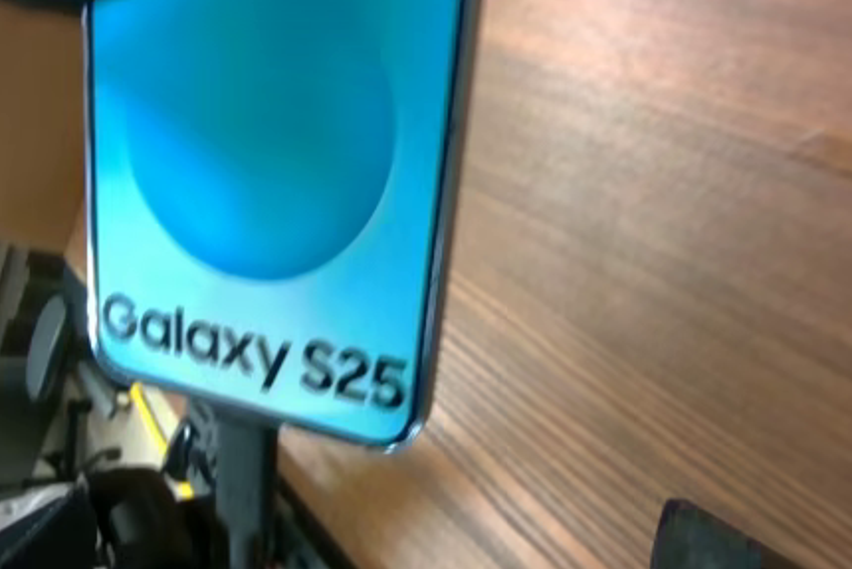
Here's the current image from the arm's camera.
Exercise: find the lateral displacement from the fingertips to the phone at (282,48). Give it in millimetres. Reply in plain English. The left-right offset of the phone at (282,48) with respect to the end effector is 15 millimetres left.
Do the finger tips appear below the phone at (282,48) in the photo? Yes.
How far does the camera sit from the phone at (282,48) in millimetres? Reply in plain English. The phone at (282,48) appears at a camera distance of 102 millimetres.
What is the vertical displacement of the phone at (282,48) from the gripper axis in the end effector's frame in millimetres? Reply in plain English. The vertical component of the phone at (282,48)'s offset from the gripper axis, in the wrist image, is 64 millimetres up.
